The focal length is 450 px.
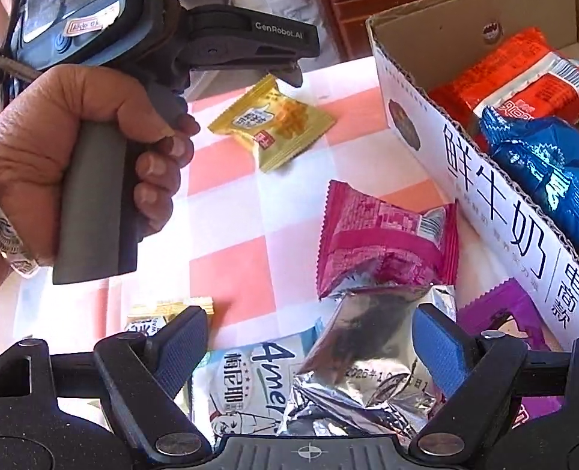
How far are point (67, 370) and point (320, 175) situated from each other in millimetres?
243

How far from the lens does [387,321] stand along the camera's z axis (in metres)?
0.190

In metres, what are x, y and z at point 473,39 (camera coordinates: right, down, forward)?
(0.128, -0.136, 0.273)

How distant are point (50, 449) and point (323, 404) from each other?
13.5 cm

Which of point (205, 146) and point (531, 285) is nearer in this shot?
point (531, 285)

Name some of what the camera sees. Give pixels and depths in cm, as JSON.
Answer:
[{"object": "purple packet", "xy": [509, 307], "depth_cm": 19.3}, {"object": "magenta packet", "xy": [386, 235], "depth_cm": 21.7}, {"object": "cardboard box", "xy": [503, 211], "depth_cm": 18.4}, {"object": "silver packet", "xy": [365, 361], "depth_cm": 17.8}, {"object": "white-and-green packet", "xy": [251, 391], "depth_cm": 21.3}]

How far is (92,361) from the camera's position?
0.084 m

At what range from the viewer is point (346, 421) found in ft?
0.538

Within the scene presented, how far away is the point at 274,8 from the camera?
678 millimetres

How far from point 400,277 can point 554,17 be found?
0.250 metres

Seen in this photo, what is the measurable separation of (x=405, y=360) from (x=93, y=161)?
0.508ft

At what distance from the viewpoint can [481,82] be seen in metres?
0.251

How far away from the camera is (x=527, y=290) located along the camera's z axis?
0.637 feet

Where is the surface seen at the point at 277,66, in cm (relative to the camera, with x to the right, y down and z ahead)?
(-0.8, -10.4, 26.4)

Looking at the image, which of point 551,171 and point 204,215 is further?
point 204,215

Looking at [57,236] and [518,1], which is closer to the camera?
[57,236]

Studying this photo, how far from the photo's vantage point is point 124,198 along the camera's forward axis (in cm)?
19.4

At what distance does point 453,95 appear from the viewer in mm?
263
